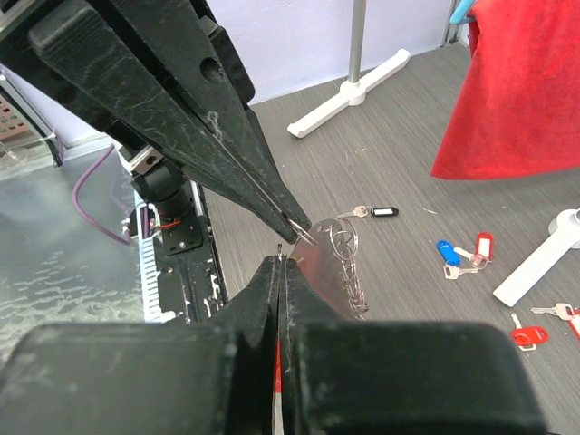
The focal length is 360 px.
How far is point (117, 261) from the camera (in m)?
0.640
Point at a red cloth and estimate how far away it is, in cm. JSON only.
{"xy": [514, 124], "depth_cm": 42.2}
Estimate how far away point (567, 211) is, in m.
0.550
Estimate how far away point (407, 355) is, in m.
0.033
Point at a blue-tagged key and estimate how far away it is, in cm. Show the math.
Pixel: (449, 256)
Edge pixels: (441, 240), (456, 266)
Size in the image = sqrt((456 - 441)^2 + (266 - 240)^2) = 30 px
True size ≈ 4.7 cm
Distance from the camera = focal length * true size / size in the image = 360 * 4.7 / 30 = 56.4 cm
